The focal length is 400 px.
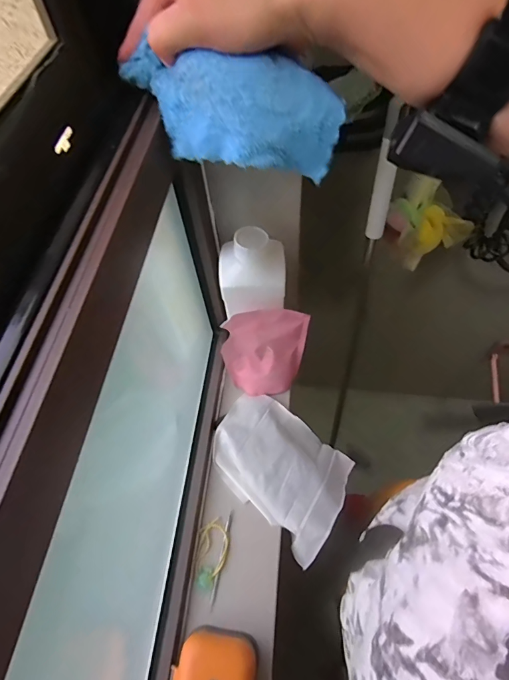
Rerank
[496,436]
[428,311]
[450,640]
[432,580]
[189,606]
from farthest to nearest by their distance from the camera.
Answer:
1. [428,311]
2. [189,606]
3. [496,436]
4. [432,580]
5. [450,640]

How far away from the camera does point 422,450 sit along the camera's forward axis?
142.5 cm

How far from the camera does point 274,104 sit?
0.867ft

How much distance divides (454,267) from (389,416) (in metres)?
0.614

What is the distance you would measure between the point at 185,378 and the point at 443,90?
18.39 inches

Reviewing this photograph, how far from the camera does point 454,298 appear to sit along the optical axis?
113.8 centimetres

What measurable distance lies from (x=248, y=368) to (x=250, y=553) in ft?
0.767

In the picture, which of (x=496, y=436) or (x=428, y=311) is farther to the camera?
(x=428, y=311)

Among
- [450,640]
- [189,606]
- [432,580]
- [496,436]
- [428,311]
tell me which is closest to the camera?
[450,640]

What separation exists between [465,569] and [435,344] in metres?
1.171

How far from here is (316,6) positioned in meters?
0.232

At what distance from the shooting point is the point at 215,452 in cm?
54.4

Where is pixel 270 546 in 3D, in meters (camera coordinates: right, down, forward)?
(0.020, 0.258, 0.494)

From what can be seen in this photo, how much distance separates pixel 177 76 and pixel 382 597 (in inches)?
15.11

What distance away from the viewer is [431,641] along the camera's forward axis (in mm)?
211

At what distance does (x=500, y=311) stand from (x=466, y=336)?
135 mm

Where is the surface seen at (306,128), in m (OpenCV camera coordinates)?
(0.037, -0.148, 0.277)

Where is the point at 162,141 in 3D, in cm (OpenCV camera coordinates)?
(-7.0, -15.2, 30.2)

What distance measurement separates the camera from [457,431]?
54.88 inches

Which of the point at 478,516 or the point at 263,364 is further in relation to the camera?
the point at 263,364

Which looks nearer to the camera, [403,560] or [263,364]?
[403,560]

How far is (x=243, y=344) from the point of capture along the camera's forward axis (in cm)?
52.0

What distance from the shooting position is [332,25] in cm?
23.9
